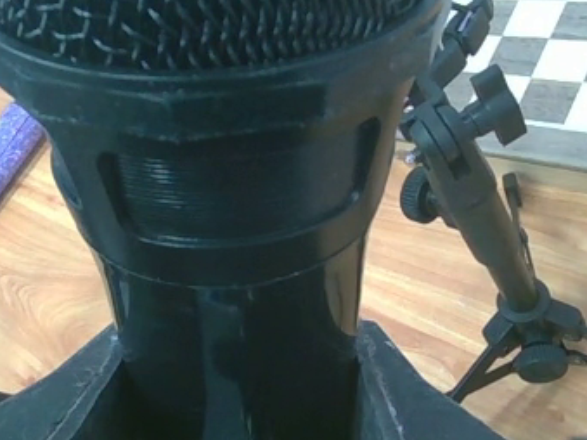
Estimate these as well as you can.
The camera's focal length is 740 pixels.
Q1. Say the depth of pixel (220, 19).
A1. 6.8 cm

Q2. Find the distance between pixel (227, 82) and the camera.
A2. 6.9 cm

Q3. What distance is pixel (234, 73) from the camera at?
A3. 6.9 cm

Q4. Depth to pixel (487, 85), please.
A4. 23.4 cm

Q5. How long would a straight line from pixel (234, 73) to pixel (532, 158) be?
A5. 38.1 cm

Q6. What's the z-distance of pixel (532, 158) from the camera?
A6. 42.3 cm

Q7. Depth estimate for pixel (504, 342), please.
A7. 33.1 cm

